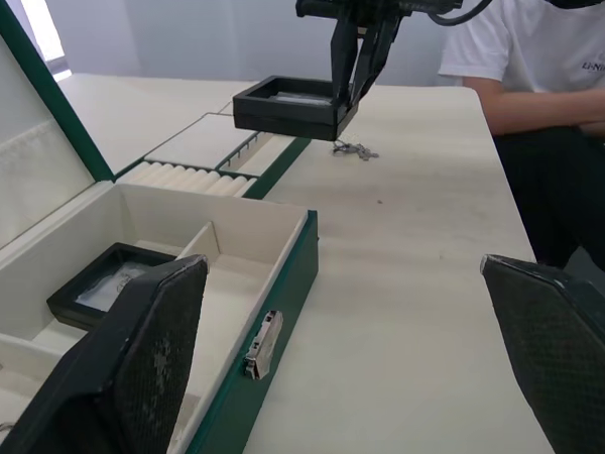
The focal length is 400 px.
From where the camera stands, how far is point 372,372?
233mm

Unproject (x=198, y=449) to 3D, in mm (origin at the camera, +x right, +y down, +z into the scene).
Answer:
(-40, 85, 151)

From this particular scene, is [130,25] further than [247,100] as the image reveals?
Yes

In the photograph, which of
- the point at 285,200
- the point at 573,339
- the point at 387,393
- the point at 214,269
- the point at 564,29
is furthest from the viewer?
the point at 564,29

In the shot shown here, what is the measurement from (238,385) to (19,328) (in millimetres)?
158

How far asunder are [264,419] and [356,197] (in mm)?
236

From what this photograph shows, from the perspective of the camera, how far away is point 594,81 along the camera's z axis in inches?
33.28

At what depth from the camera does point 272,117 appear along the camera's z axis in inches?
9.34

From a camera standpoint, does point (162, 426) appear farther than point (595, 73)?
No

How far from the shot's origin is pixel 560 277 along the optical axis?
7.3cm

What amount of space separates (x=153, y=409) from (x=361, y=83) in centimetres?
22.5

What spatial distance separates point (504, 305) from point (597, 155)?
86.4 centimetres

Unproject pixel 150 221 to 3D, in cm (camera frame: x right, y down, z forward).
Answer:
(-12.2, -0.5, 32.1)

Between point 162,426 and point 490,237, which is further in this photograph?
point 490,237

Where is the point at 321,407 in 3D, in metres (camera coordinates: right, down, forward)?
(0.010, 0.099, 0.217)

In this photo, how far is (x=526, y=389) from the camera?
0.08 meters

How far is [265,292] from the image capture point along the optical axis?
211 millimetres

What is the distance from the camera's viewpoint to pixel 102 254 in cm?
30.1

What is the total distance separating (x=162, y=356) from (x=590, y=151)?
3.010 feet

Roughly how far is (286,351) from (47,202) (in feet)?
0.67

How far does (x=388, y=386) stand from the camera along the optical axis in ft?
0.74

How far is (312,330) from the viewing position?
0.855ft

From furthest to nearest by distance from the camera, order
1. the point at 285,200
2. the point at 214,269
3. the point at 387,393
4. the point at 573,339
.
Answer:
1. the point at 285,200
2. the point at 214,269
3. the point at 387,393
4. the point at 573,339
